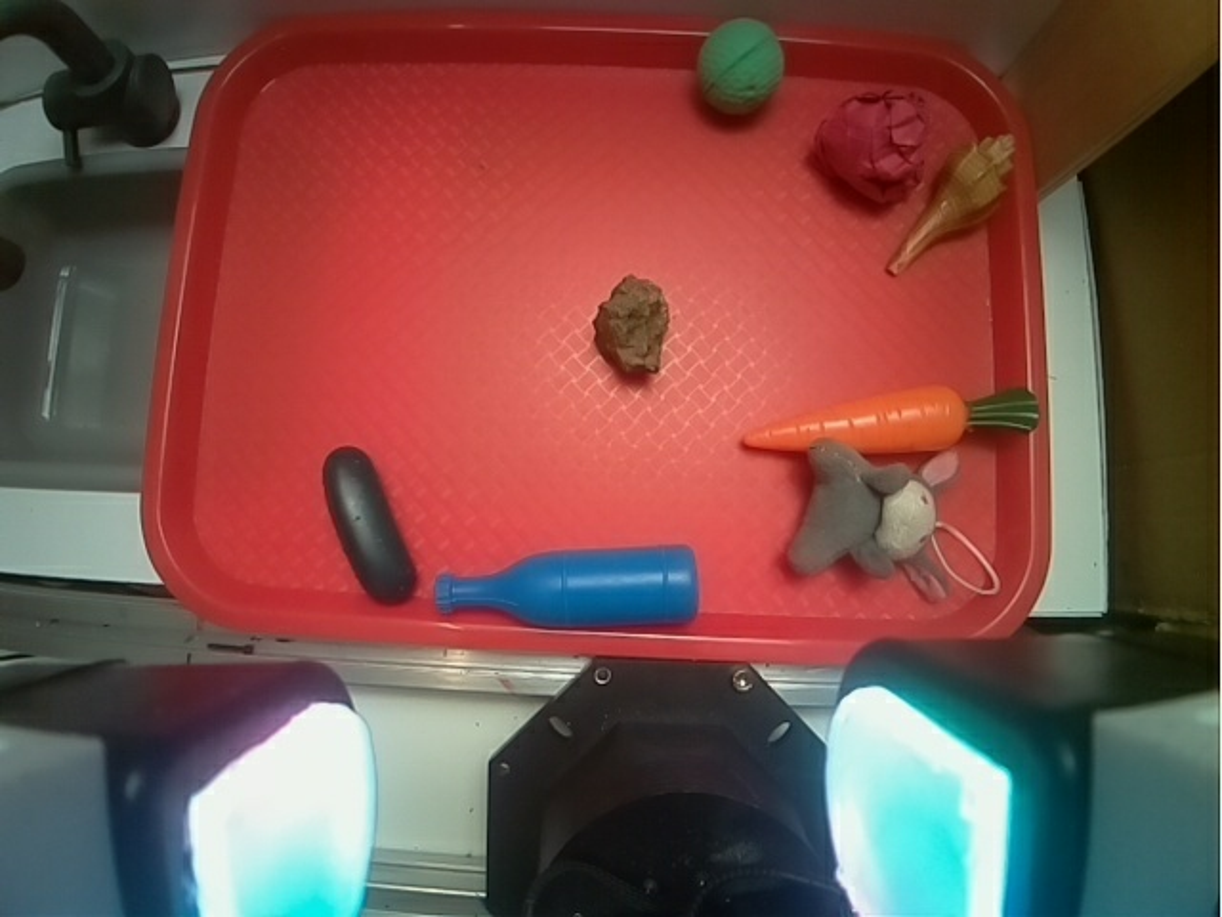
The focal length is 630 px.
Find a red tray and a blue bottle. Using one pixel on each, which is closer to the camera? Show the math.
Red tray: pixel (212, 287), depth: about 32.6 cm
Blue bottle: pixel (569, 587), depth: about 28.0 cm
Compare the depths: 28.0 < 32.6
Closer to the camera: blue bottle
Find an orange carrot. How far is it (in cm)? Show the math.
Position in the image: (883, 413)
Edge pixels: (745, 438), (1037, 409)
Size in the image = sqrt((1037 - 745)^2 + (438 - 409)^2) = 293 px
True size: about 13.9 cm
Depth = focal length * true size / size in the image = 630 * 13.9 / 293 = 29.9 cm
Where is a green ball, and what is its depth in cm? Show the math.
Position in the image: (739, 65)
Edge pixels: (697, 67), (783, 67)
Size in the image = 783 - 697 = 86 px
True size: about 4.3 cm
Depth = focal length * true size / size in the image = 630 * 4.3 / 86 = 31.5 cm
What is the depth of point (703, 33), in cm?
31.3
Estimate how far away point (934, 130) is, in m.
0.321
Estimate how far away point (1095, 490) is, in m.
0.316
